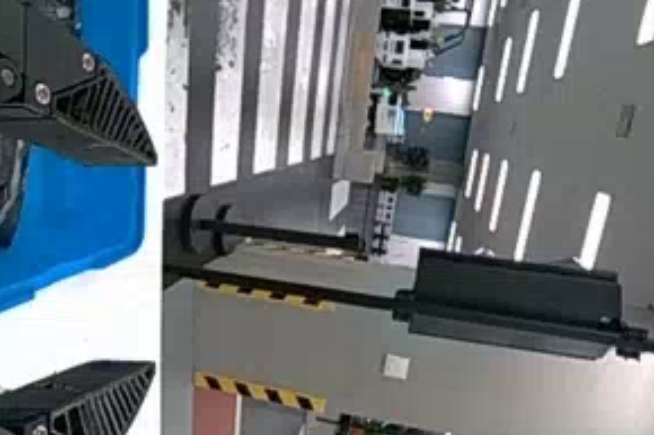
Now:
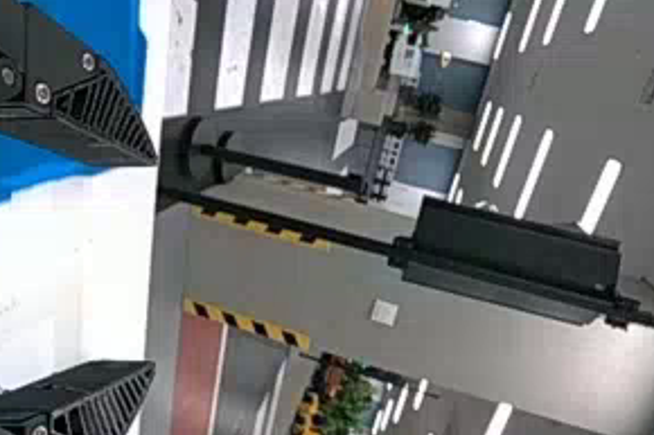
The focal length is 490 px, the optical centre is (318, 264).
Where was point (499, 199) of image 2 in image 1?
[497, 243]
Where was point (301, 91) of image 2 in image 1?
[291, 159]
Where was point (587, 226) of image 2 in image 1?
[586, 261]
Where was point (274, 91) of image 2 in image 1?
[265, 163]
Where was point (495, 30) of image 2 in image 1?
[470, 83]
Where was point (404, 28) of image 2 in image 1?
[384, 90]
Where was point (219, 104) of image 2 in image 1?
[215, 181]
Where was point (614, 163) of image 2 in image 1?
[603, 196]
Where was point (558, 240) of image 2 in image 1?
[557, 277]
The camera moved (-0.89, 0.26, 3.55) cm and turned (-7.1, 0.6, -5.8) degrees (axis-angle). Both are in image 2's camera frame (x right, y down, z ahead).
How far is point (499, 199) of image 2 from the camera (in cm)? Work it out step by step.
Match in image 1: (497, 243)
Lens distortion: small
With the camera's turn undone = (497, 243) rotated by (7.1, -0.6, 5.8) degrees = (497, 200)
Shift in x = 497 − 499 = -2 px, too small to triangulate
Depth ≈ 777.9 cm
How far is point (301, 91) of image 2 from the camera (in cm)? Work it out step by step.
Match in image 1: (291, 159)
Lens distortion: small
With the camera's turn undone = (291, 159) rotated by (7.1, -0.6, 5.8) degrees = (299, 91)
Shift in x = 299 − 301 = -2 px, too small to triangulate
Depth ≈ 425.3 cm
